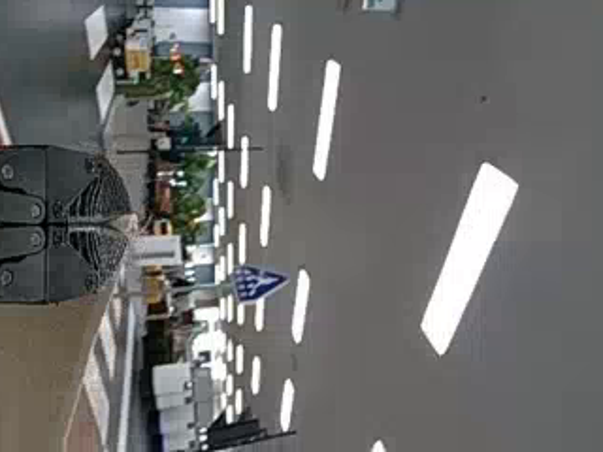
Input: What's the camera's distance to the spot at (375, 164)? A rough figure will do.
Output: Estimated at 342 cm.
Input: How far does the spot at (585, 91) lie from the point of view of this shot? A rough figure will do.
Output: 167 cm.
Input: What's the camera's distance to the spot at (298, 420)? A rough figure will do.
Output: Roughly 656 cm.
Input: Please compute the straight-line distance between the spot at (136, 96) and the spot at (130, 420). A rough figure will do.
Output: They're about 607 cm apart.
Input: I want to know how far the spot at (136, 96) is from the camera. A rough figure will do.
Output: Approximately 799 cm.
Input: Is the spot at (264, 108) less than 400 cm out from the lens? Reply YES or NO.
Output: NO
